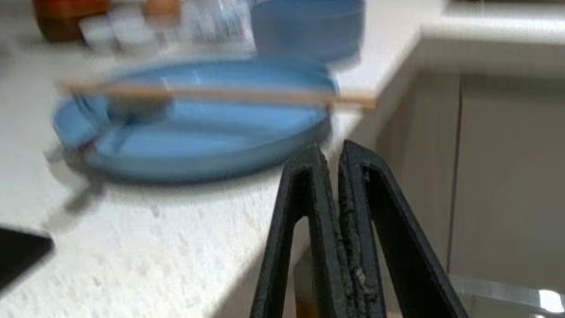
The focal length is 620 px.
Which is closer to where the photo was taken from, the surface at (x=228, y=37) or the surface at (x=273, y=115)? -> The surface at (x=273, y=115).
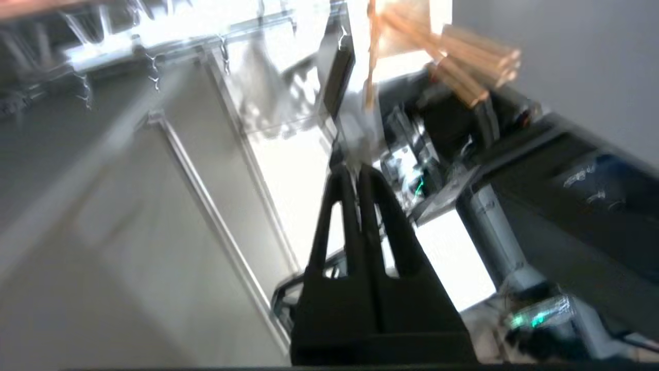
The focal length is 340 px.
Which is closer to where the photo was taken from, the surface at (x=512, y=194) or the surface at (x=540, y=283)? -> The surface at (x=512, y=194).
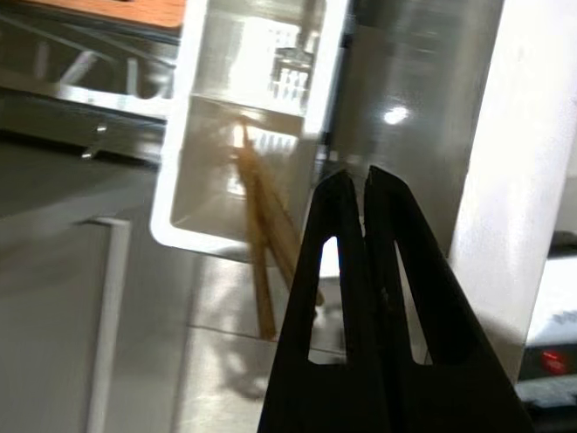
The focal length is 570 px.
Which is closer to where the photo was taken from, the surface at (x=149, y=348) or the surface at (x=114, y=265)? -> The surface at (x=114, y=265).
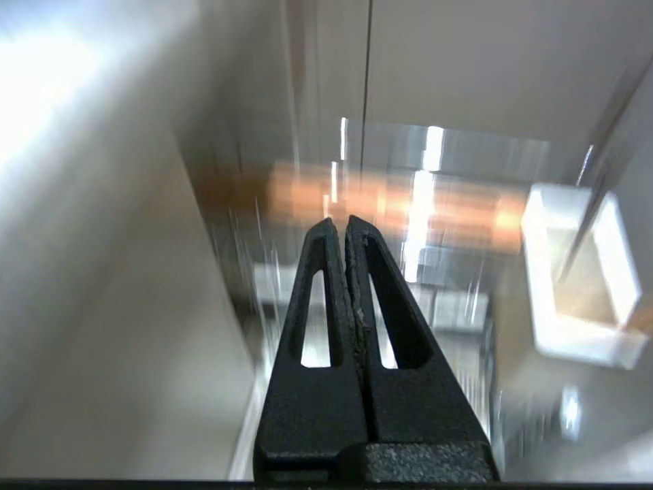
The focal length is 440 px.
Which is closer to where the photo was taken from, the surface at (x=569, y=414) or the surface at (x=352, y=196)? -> The surface at (x=352, y=196).
